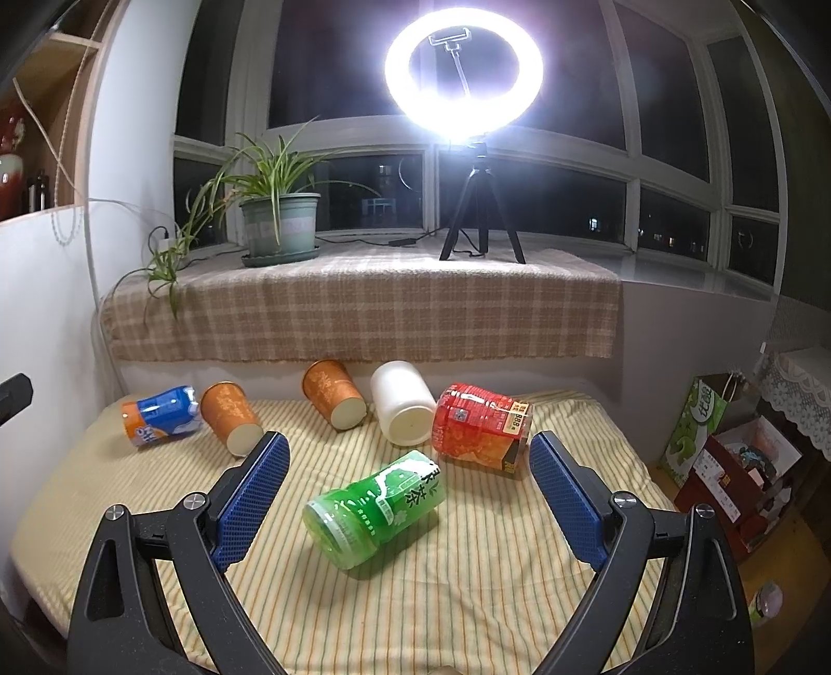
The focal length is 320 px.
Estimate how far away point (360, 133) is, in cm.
94.5
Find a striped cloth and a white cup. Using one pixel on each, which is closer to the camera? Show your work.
Striped cloth: pixel (480, 586), depth ≈ 19.8 cm
White cup: pixel (405, 404), depth ≈ 34.7 cm
Comparison: 19.8 < 34.7
Closer: striped cloth
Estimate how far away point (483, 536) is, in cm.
24.7
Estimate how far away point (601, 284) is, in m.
0.406
